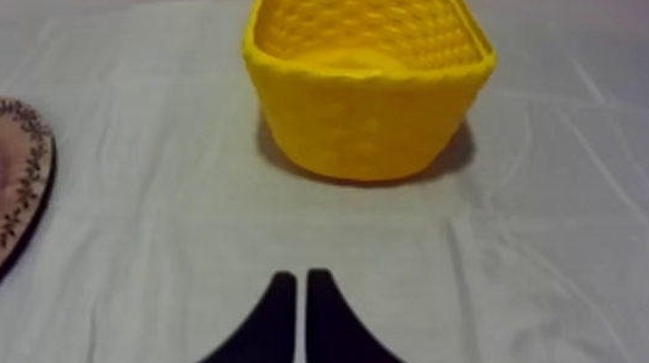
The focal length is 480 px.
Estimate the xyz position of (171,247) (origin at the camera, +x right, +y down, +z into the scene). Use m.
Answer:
(-0.106, 0.046, 0.316)

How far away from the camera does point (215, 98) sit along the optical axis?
439 mm

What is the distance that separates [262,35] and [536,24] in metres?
0.44

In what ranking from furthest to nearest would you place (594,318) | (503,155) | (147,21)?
(147,21), (503,155), (594,318)

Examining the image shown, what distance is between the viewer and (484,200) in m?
0.36

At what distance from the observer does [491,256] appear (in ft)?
1.05

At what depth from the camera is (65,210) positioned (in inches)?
13.19

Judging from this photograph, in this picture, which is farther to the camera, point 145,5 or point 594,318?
point 145,5

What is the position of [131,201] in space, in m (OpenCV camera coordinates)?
(-0.149, 0.015, 0.344)

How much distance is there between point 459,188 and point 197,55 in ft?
1.02

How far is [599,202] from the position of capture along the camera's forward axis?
1.193ft

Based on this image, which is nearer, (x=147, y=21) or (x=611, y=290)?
(x=611, y=290)

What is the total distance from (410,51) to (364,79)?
209 mm

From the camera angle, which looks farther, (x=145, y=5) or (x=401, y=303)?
(x=145, y=5)

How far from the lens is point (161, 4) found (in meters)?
0.59

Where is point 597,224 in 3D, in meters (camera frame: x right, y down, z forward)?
(0.226, 0.034, 0.346)

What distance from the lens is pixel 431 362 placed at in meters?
0.27

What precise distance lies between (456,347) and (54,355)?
0.26m

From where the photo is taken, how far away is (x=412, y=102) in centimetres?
29.8

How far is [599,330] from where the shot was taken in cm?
27.7

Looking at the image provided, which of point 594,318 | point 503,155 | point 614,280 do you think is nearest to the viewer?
point 594,318

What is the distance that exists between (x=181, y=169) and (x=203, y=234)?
7.1 cm

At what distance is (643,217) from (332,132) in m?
0.29
